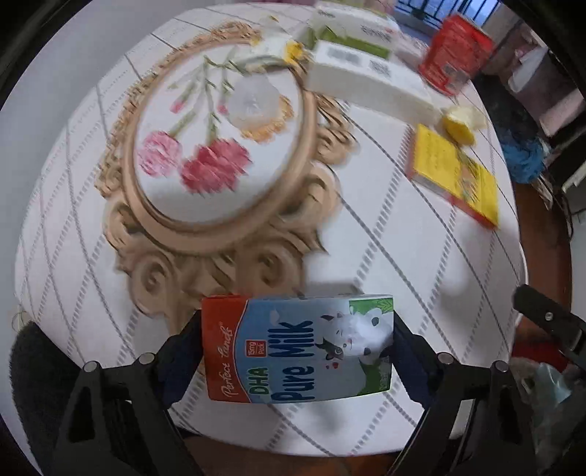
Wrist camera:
> Tell me the distance from the camera to point (x=156, y=157). I need it in cm. Round it.
The picture puts point (x=156, y=157) at a depth of 13 cm.
> From this vantage point, how far off is point (x=184, y=147) in cm? Round it.
From the lens, point (x=184, y=147) is about 13 cm away.
> Depth estimate for point (x=273, y=349), please. I need it in cm. Round it.
The estimated depth of point (x=273, y=349) from the camera is 8 cm.
> Need depth of point (x=310, y=116) from the camera. I need it in cm. Round it.
Measured from the camera, point (x=310, y=116) is 14 cm away.
> In this image, is point (x=324, y=63) over 27 cm away from the camera? (Y/N)
N
> Estimate how far from the lens point (x=430, y=130) is. I need it in cm. Round it.
From the viewpoint of this photo, point (x=430, y=130) is 13 cm away.
> Is point (x=150, y=126) at less than 30 cm from the camera? (Y/N)
Y
> I need the actual distance from point (x=430, y=130) to point (x=273, y=349), not the on-screen one. I need it in cm. Round it.
Between point (x=430, y=130) and point (x=273, y=349), the distance is 18 cm.
